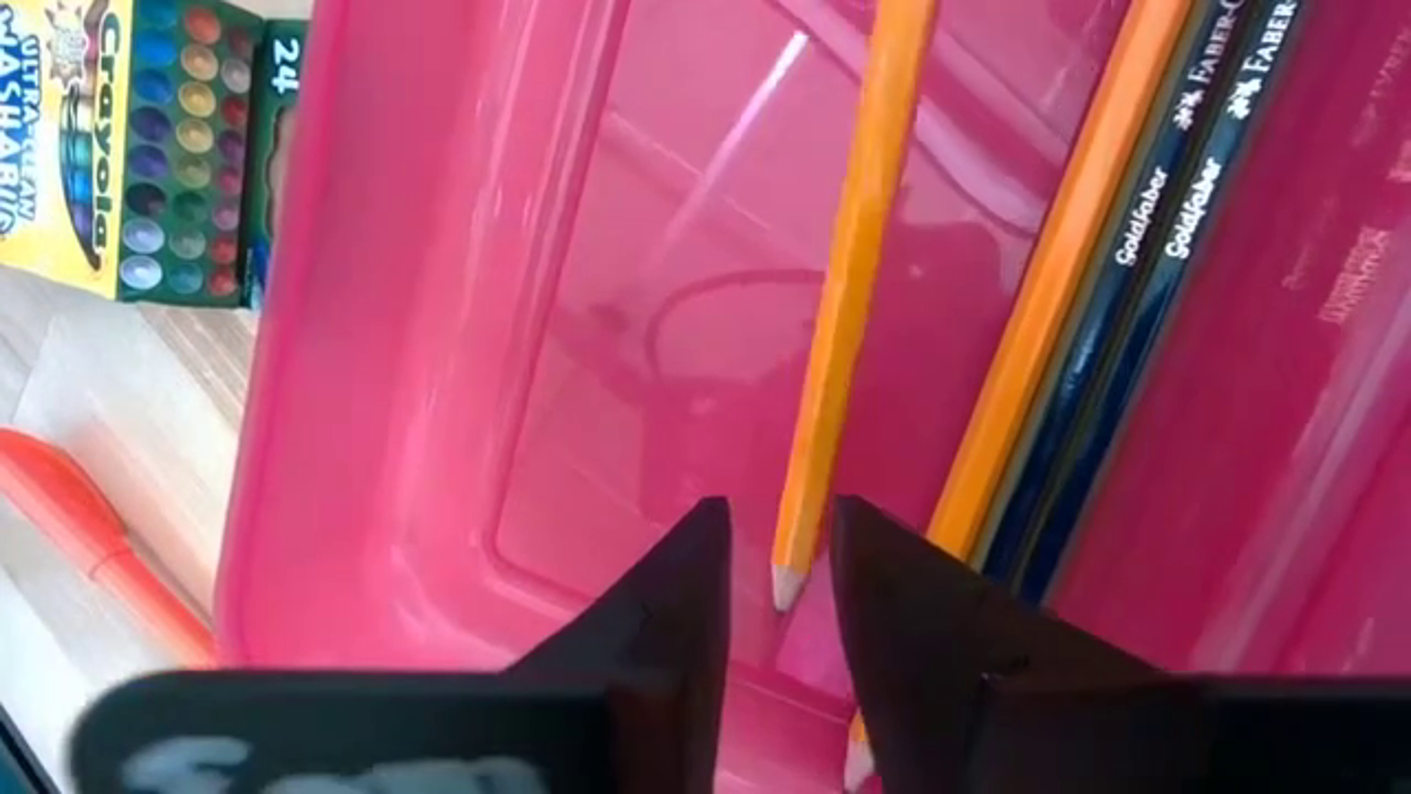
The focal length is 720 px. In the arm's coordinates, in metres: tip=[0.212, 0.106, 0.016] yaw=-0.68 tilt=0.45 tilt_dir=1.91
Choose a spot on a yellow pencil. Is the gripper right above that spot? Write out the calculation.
Yellow pencil: at (821, 393)
Going straight down, the gripper lands at: (778, 520)
Error right in the image ≈ 0.007 m
Error up in the image ≈ 0.021 m
Image right, in the arm's axes = (cos(yaw), sin(yaw)) = (cos(-0.68), sin(-0.68)) = (0.778, -0.629)
Image up, in the arm's axes = (-sin(yaw), cos(yaw)) = (0.629, 0.778)
Move = error right · image right + error up · image up = 0.007 · (0.778, -0.629) + 0.021 · (0.629, 0.778) = (0.019, 0.012) m
Target = tip + move = (0.212, 0.106) + (0.019, 0.012) = (0.231, 0.118) m
Distance to move = √(0.019² + 0.012²) = 0.022 m
Lined up (within 0.02 m)? 0.022 ≥ 0.02, so no
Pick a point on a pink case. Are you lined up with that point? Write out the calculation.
Pink case: at (556, 228)
Going straight down, the gripper lands at: (778, 520)
Error right in the image ≈ -0.056 m
Error up in the image ≈ 0.049 m
Image right, in the arm's axes = (cos(yaw), sin(yaw)) = (cos(-0.68), sin(-0.68)) = (0.778, -0.629)
Image up, in the arm's axes = (-sin(yaw), cos(yaw)) = (0.629, 0.778)
Move = error right · image right + error up · image up = -0.056 · (0.778, -0.629) + 0.049 · (0.629, 0.778) = (-0.013, 0.073) m
Target = tip + move = (0.212, 0.106) + (-0.013, 0.073) = (0.199, 0.179) m
Distance to move = √((-0.013)² + 0.073²) = 0.074 m
Lined up (within 0.02 m)? 0.074 ≥ 0.02, so no
